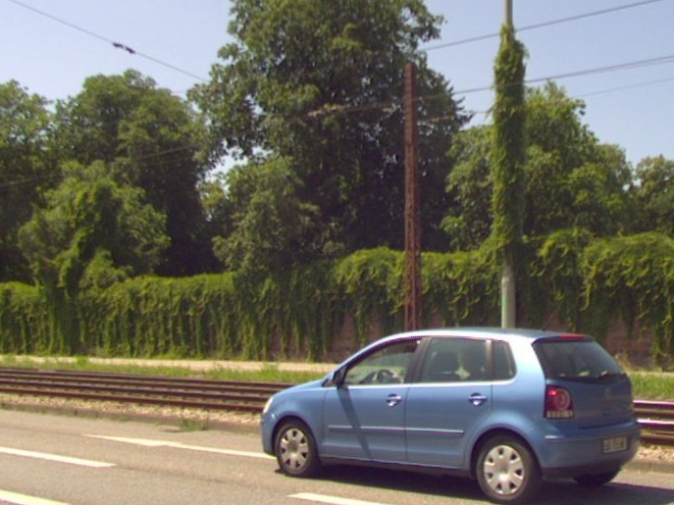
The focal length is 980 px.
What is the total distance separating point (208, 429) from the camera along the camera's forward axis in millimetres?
14408

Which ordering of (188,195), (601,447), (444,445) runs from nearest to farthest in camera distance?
1. (601,447)
2. (444,445)
3. (188,195)

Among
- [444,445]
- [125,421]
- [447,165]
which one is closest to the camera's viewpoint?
[444,445]

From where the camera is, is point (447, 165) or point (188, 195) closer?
point (447, 165)

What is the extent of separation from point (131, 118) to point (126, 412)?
1391 inches

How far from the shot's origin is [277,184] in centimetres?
3187

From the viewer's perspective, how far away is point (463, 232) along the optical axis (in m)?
30.0

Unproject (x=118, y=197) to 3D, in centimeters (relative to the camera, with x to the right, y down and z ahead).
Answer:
(-1029, -250, 4657)

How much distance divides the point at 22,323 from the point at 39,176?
1264 centimetres

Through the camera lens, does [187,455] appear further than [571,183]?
No

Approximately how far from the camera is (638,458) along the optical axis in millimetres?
7065

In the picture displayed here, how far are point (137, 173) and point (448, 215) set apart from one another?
23.2m

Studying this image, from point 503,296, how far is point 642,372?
1861cm

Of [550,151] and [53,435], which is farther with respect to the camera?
[550,151]

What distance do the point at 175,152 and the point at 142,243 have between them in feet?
25.0

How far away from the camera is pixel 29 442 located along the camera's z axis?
41.4ft

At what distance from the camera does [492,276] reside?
86.1 ft

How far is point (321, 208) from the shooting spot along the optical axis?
33.8 m

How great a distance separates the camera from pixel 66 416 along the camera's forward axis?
665 inches

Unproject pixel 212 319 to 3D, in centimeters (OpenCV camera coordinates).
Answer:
(-437, 230, 3436)

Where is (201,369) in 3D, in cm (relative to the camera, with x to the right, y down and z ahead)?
(-423, 357, 3062)

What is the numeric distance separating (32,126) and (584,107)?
32.6 m

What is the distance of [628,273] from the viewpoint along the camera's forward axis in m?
23.8
